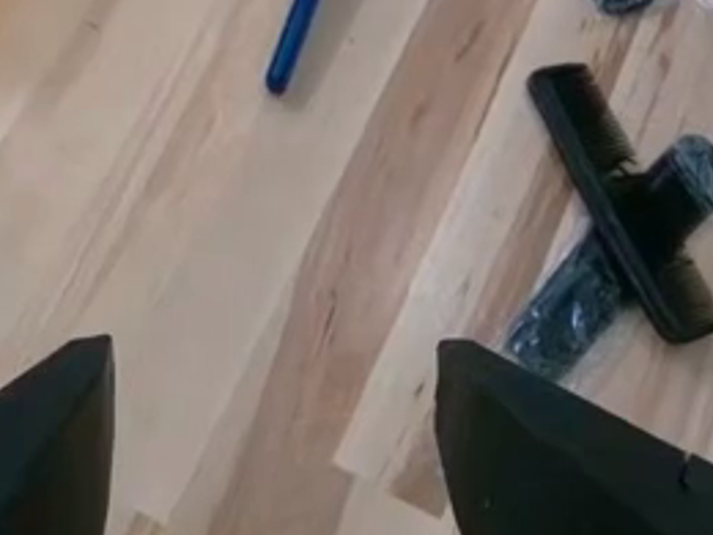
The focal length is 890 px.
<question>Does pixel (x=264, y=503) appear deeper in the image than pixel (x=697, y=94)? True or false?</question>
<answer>False</answer>
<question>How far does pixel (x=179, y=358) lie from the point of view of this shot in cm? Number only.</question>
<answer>33.8</answer>
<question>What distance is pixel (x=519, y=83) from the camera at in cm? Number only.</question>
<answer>39.8</answer>
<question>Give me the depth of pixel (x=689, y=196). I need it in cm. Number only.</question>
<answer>38.8</answer>
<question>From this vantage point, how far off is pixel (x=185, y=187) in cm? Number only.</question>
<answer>36.0</answer>
